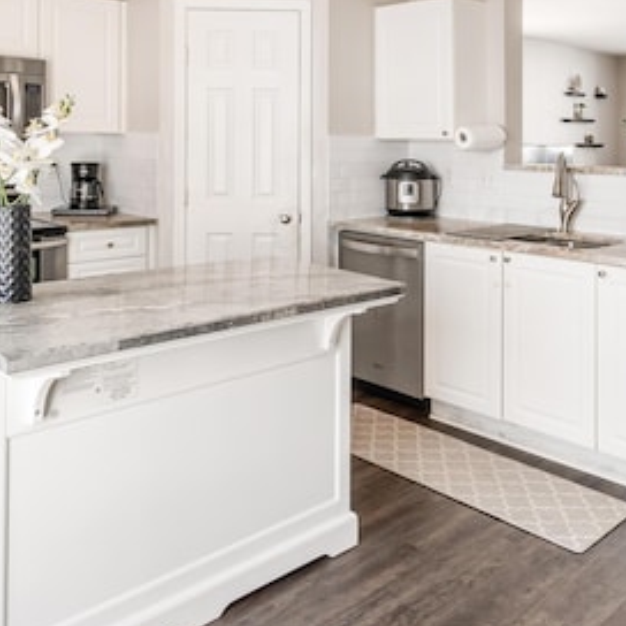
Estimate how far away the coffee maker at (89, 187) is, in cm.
443.8
